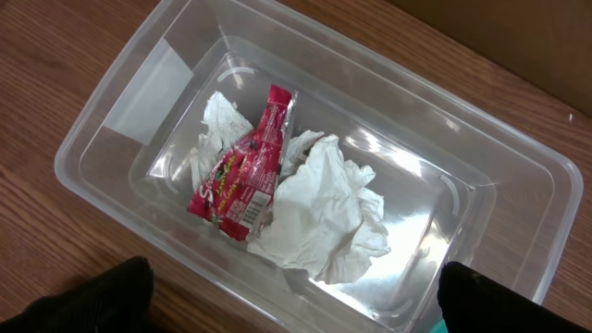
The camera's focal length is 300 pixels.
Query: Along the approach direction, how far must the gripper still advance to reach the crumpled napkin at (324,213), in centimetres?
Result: roughly 15.0 cm
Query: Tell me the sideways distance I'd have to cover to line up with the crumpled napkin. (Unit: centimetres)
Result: right: 2.5 cm
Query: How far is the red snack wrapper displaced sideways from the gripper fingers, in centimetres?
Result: left: 4.5 cm
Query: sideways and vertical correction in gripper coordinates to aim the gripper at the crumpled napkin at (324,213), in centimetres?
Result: right: 2.5 cm; down: 8.1 cm
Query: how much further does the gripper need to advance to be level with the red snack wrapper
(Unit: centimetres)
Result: roughly 16.7 cm
